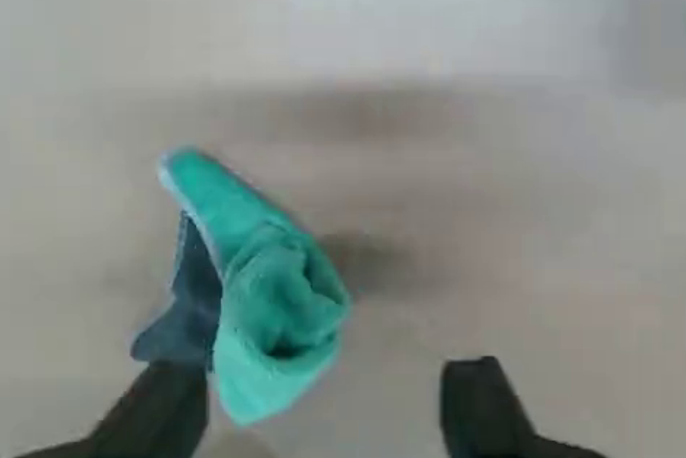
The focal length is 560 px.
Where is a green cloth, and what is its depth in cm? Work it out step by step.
Pixel: (287, 297)
Endpoints: (239, 179), (297, 397)
Apparent span = sqrt((297 - 239)**2 + (397 - 179)**2) = 226 px
True span ~ 12.1 cm
Distance from the camera = focal length * true span / apparent span = 560 * 12.1 / 226 = 30.0 cm
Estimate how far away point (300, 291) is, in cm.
28.5
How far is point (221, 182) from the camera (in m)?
0.300
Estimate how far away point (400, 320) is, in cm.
32.7
